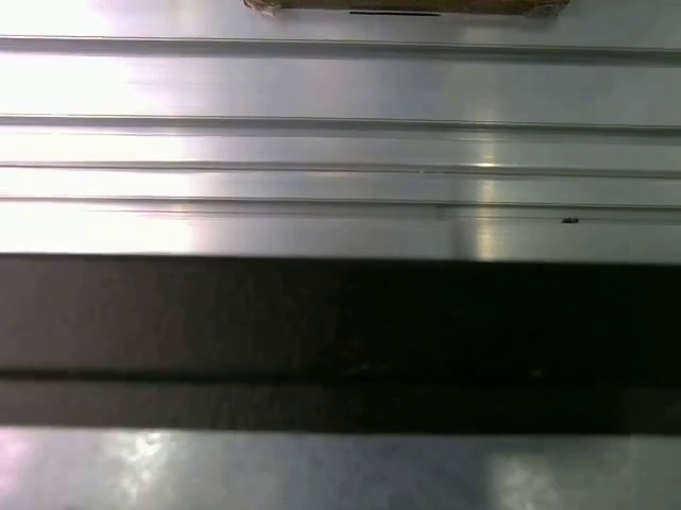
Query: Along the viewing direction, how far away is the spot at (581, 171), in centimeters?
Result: The depth is 21.1 centimeters.
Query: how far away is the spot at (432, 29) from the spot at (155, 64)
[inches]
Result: roughly 5.5 inches
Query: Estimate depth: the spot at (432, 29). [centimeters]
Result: The depth is 20.9 centimeters.
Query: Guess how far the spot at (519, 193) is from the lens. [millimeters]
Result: It's about 211 millimeters away.
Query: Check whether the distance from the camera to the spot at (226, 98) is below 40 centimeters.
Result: yes
